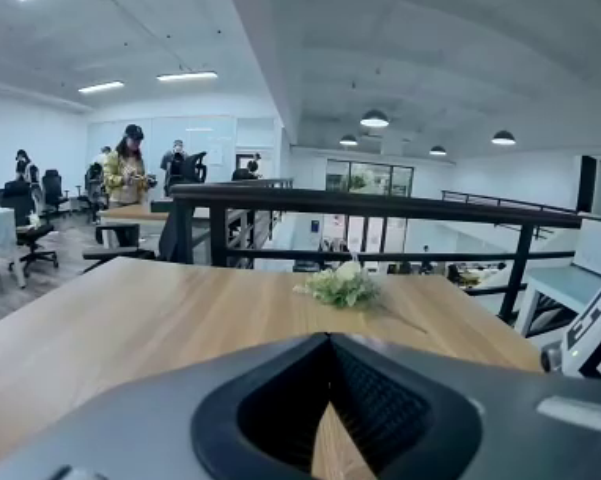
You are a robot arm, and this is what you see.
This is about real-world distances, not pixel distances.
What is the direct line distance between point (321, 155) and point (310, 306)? About 6.28m, straight-line.
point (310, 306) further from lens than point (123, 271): No.
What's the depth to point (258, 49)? About 1.72m.
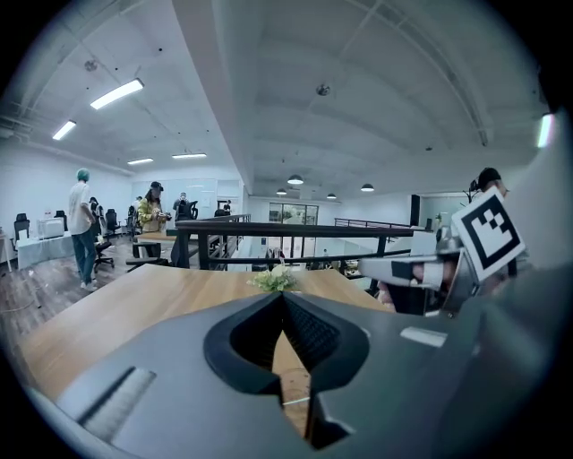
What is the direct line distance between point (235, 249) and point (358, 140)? About 4.96m, straight-line.
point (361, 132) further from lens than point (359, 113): Yes.
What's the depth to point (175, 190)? About 4.41m.
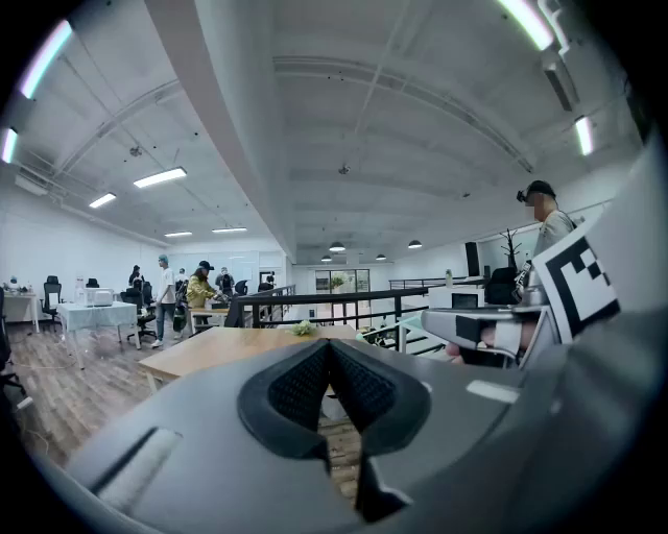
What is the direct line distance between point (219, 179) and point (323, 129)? About 2.85m, straight-line.
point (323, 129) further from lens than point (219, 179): No.
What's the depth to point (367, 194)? About 4.46m.
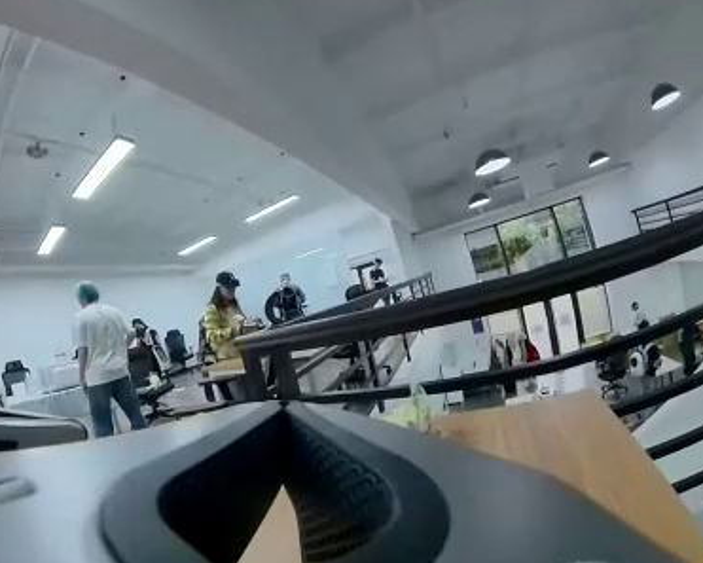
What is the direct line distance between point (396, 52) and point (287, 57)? About 1.80m, straight-line.
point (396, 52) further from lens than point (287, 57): Yes.
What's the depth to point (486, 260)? About 6.27m.
